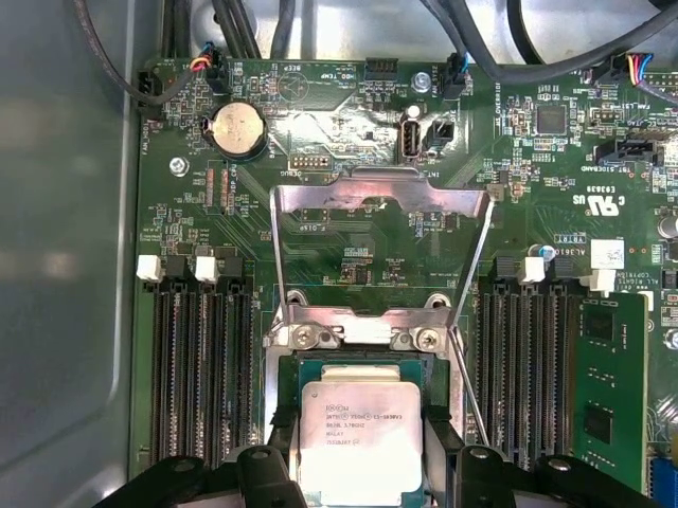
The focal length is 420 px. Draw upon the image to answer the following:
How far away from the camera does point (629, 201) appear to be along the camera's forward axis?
0.164 m

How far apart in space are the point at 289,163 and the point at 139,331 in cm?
8.7

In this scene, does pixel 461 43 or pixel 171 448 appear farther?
pixel 171 448

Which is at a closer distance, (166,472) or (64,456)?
(166,472)

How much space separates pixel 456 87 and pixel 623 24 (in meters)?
0.091

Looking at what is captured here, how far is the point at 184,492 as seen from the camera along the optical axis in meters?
0.093

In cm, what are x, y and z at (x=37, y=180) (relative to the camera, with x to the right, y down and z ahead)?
(-8.2, -2.1, 11.3)

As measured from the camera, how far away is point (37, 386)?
4.54 inches

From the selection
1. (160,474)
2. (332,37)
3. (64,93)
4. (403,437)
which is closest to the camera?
(160,474)

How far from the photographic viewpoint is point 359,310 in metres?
0.163

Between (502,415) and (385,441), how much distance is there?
47 millimetres

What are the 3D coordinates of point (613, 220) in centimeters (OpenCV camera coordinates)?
(10.9, -1.5, 16.4)

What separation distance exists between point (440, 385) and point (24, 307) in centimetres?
13.7

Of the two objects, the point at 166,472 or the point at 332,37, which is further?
the point at 332,37

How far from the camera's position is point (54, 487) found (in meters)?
0.123

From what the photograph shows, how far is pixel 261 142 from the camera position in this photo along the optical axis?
6.29 inches

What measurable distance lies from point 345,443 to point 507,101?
0.145 metres

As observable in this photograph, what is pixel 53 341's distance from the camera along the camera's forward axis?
12.1cm

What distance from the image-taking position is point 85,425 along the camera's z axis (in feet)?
0.450

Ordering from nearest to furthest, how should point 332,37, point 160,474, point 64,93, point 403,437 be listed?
point 160,474 → point 64,93 → point 403,437 → point 332,37

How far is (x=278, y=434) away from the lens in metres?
0.127

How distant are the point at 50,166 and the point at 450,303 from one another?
0.460 feet

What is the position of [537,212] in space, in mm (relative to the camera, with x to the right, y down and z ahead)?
(79, -18, 164)
